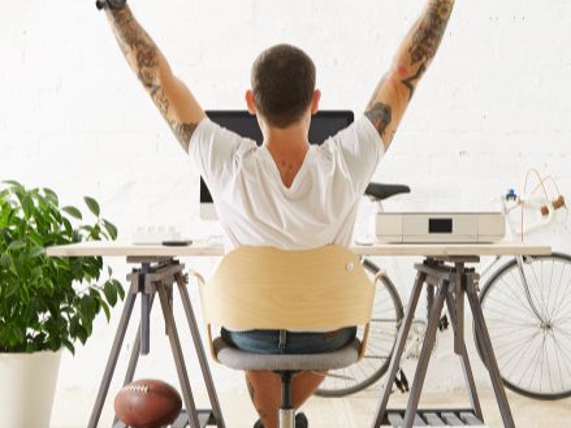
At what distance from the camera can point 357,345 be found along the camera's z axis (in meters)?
2.66

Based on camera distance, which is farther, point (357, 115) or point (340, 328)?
point (357, 115)

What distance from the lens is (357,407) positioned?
4.15 meters

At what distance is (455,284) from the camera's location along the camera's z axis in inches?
115

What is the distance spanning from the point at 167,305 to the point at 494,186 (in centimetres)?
204

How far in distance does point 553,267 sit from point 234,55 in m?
1.66

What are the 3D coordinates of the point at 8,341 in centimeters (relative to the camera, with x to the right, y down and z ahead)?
(-95, 44, 365)

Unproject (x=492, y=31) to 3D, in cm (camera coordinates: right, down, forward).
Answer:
(90, -79, 451)

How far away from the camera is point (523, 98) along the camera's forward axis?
4503 mm

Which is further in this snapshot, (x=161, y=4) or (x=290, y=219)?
(x=161, y=4)

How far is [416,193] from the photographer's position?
4.50m

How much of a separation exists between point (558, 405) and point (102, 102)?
2.30 m

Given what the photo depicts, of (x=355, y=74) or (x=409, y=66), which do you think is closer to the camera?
(x=409, y=66)

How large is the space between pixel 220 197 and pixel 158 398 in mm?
809

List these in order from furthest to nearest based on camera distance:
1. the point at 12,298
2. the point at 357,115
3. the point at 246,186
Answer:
the point at 357,115 → the point at 12,298 → the point at 246,186

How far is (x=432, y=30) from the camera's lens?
2.65 metres

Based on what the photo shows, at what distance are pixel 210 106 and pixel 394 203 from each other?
0.90 meters

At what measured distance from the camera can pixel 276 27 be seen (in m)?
4.52

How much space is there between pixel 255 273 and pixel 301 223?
0.53ft

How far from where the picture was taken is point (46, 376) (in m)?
3.68

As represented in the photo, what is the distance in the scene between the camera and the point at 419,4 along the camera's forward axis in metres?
4.50

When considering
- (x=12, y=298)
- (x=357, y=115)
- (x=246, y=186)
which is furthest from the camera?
(x=357, y=115)

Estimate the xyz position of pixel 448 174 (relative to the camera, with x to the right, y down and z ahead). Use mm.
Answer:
(705, -169, 4508)
